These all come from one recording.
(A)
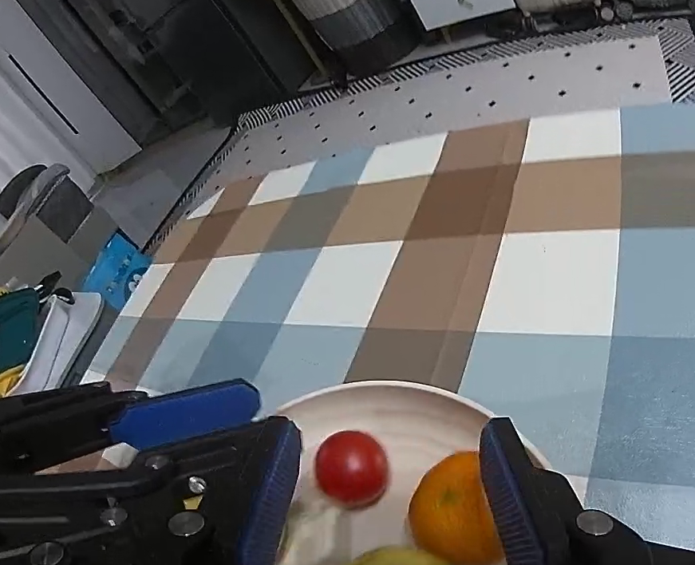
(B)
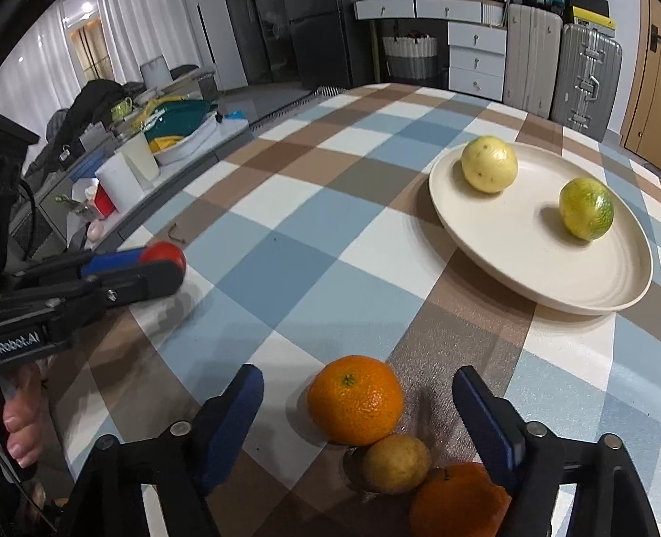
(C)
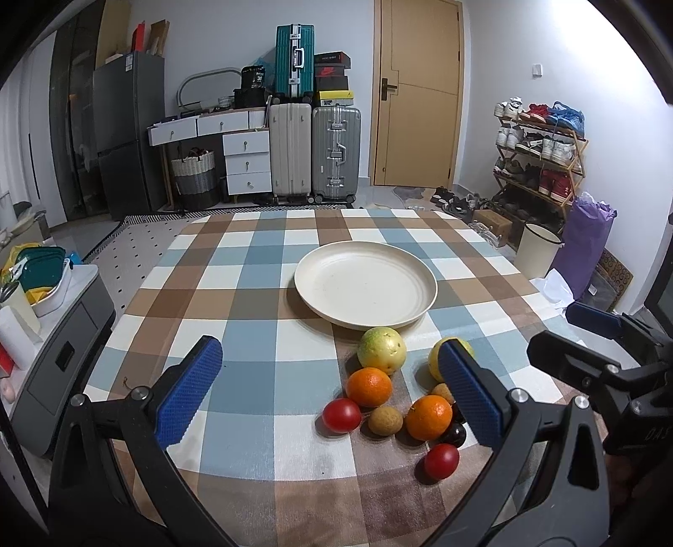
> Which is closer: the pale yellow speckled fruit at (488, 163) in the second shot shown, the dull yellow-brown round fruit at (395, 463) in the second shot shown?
The dull yellow-brown round fruit.
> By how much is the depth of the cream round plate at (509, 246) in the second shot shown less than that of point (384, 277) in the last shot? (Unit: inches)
10.8 in.
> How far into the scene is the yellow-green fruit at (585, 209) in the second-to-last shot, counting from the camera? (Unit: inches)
5.8 in.
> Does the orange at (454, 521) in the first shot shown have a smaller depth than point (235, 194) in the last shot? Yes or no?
Yes.
